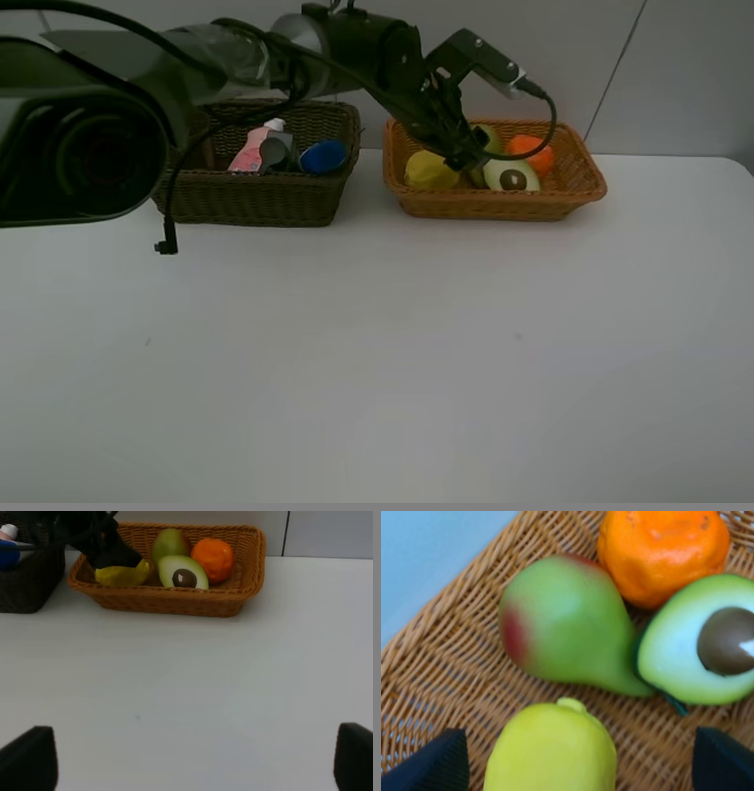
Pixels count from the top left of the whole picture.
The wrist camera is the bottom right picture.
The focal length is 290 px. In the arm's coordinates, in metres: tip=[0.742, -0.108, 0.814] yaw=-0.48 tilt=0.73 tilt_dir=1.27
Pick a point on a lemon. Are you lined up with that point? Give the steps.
Lemon: pixel (552, 750)
Going straight down, the gripper lands at: (585, 737)
Gap right in the image ≈ -0.016 m
Gap up in the image ≈ -0.006 m
Image right, in the arm's axes = (cos(yaw), sin(yaw)) = (cos(-0.48), sin(-0.48)) = (0.887, -0.462)
Image up, in the arm's axes = (-sin(yaw), cos(yaw)) = (0.462, 0.887)
Move = gap right · image right + gap up · image up = -0.016 · (0.887, -0.462) + (-0.006) · (0.462, 0.887) = (-0.017, 0.002) m
Target = tip + move = (0.742, -0.108) + (-0.017, 0.002) = (0.725, -0.106) m
Length of the move = √((-0.017)² + 0.002²) = 0.017 m
Lined up (within 0.02 m)? 0.017 < 0.02, so yes
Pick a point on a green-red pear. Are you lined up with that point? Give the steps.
Green-red pear: pixel (568, 628)
Going straight down, the gripper lands at: (585, 737)
Gap right in the image ≈ -0.008 m
Gap up in the image ≈ 0.054 m
Image right, in the arm's axes = (cos(yaw), sin(yaw)) = (cos(-0.48), sin(-0.48)) = (0.887, -0.462)
Image up, in the arm's axes = (-sin(yaw), cos(yaw)) = (0.462, 0.887)
Move = gap right · image right + gap up · image up = -0.008 · (0.887, -0.462) + 0.054 · (0.462, 0.887) = (0.018, 0.052) m
Target = tip + move = (0.742, -0.108) + (0.018, 0.052) = (0.760, -0.056) m
Length of the move = √(0.018² + 0.052²) = 0.055 m
Lined up (within 0.02 m)? 0.055 ≥ 0.02, so no
